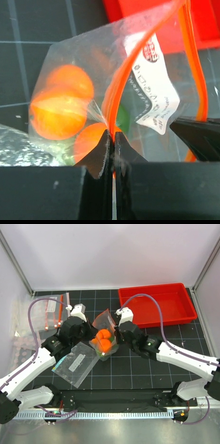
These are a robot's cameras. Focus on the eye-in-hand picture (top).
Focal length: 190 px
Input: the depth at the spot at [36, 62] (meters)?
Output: The distance between the camera and the spot at [36, 62] comes out to 0.337 metres.
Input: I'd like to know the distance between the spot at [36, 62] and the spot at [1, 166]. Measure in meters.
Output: The distance separating the spot at [36, 62] and the spot at [1, 166] is roughly 0.180 metres.
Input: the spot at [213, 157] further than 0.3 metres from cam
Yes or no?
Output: no
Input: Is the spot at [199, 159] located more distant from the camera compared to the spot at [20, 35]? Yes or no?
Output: no
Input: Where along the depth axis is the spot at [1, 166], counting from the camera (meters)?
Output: The spot at [1, 166] appears at a camera distance of 0.293 metres.
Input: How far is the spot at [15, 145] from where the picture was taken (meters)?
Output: The estimated depth of the spot at [15, 145] from the camera is 0.307 metres.
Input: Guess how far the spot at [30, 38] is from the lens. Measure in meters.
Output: Seen from the camera, the spot at [30, 38] lies at a depth of 0.338 metres.
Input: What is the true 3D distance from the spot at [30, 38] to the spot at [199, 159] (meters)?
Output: A straight line from the spot at [30, 38] to the spot at [199, 159] would be 0.330 metres long.
